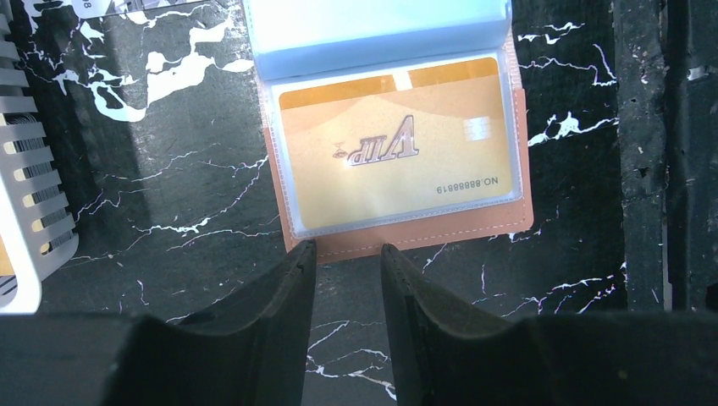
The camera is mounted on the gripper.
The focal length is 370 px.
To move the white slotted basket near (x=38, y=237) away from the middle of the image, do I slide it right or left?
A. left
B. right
A
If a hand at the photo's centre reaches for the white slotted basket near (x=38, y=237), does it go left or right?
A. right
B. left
B
